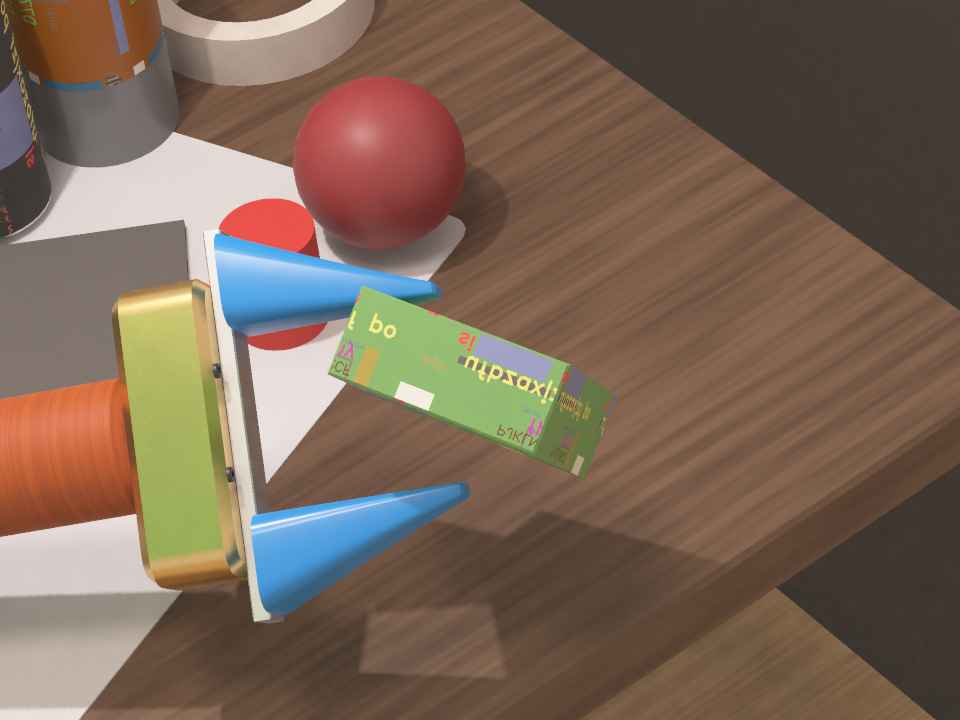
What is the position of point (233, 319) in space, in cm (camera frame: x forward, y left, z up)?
(97.3, 7.9, 1.3)

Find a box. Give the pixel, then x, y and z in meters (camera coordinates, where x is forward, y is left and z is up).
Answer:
(473, 381), at (0.924, 0.002, -0.007)

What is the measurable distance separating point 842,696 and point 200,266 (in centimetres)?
71.5

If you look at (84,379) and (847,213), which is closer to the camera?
(84,379)

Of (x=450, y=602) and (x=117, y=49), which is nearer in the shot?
(x=450, y=602)

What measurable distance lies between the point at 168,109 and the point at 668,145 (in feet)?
0.674

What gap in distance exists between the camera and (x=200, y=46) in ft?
4.110

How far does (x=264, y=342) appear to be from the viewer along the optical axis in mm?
1141

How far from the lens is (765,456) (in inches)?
42.57

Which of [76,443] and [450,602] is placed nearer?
[76,443]

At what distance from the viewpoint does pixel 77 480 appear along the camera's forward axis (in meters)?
0.973

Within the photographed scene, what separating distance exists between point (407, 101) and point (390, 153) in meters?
0.024

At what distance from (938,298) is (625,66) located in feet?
1.859

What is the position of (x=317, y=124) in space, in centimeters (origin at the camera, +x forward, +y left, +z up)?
(114.5, 6.2, 8.9)

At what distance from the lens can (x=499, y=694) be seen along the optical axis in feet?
3.325

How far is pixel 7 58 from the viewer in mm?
1155

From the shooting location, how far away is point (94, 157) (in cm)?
122.8

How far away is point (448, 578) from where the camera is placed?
1.053 m
